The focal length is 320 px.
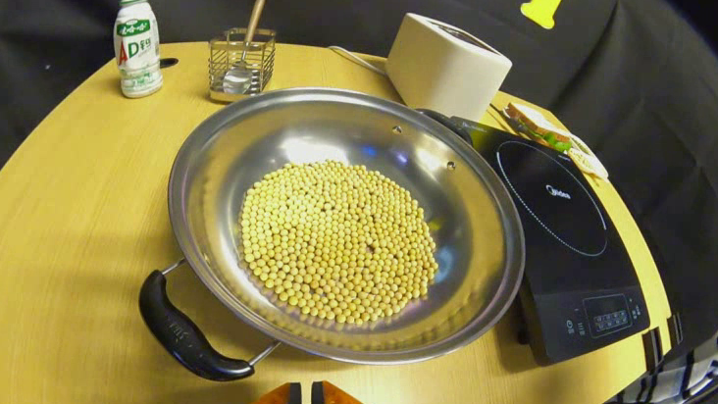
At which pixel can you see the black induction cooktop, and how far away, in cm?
(566, 227), 32.6 cm

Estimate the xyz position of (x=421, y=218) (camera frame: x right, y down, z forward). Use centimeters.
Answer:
(6.0, 1.6, 29.8)

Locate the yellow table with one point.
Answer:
(62,227)

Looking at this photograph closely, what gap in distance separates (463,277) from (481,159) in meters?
0.134

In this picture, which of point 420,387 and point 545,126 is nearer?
point 420,387

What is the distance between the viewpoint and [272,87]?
455mm

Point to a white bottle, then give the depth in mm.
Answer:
(137,44), 303 mm

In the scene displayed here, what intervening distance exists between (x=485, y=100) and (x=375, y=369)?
0.448 metres

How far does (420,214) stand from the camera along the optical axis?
300mm

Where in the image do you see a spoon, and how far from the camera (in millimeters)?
(240, 64), 360 millimeters

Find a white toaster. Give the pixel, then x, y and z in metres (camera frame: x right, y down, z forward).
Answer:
(446, 66), at (0.132, -0.222, 0.400)

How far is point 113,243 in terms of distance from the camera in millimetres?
205

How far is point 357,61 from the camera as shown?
2.040 feet

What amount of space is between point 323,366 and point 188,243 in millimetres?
134

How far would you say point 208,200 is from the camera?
215mm

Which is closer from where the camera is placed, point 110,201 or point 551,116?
point 110,201

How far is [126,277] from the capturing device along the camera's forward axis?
18.9 centimetres

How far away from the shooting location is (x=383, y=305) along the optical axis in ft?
0.734

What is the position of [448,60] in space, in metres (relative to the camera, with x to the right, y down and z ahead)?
(0.134, -0.229, 0.393)

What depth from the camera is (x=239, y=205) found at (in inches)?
9.72

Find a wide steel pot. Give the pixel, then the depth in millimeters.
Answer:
[459, 231], 281 millimeters

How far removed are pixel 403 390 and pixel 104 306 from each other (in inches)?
9.53

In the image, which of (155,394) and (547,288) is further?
(547,288)
